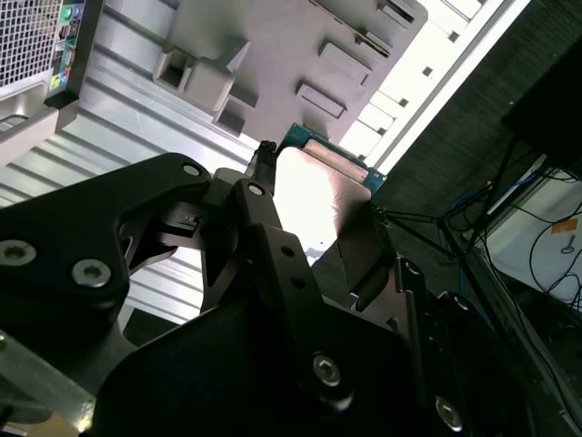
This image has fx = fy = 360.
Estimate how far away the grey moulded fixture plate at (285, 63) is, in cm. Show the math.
Real size: about 23.9 cm
Edge pixels: (154, 71), (389, 71)
Size in pixels = 389 - 154 = 235 px
Depth = focal length * real size / size in pixels = 360 * 23.9 / 235 = 36.6 cm
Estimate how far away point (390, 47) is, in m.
0.351
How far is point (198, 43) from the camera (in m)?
0.371
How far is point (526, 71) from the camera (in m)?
1.138
